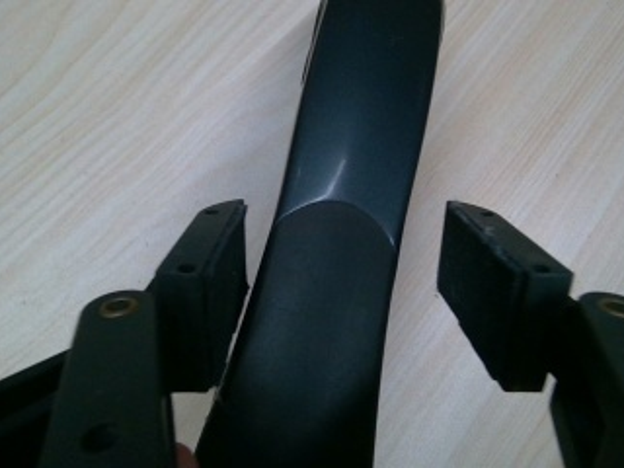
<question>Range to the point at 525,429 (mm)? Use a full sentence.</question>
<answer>Measured from the camera, the point at 525,429 is 167 mm away.</answer>
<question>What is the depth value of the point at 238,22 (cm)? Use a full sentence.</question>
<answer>From the lens, the point at 238,22 is about 21.2 cm away.</answer>
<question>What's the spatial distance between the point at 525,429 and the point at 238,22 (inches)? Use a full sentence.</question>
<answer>The direct distance between the point at 525,429 and the point at 238,22 works out to 8.9 in.</answer>
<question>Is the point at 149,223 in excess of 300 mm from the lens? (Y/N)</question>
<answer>N</answer>
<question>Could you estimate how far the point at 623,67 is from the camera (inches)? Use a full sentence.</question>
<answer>In camera coordinates, the point at 623,67 has a depth of 8.7 in.</answer>
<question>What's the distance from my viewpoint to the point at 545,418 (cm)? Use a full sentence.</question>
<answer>The point at 545,418 appears at a camera distance of 16.9 cm.</answer>
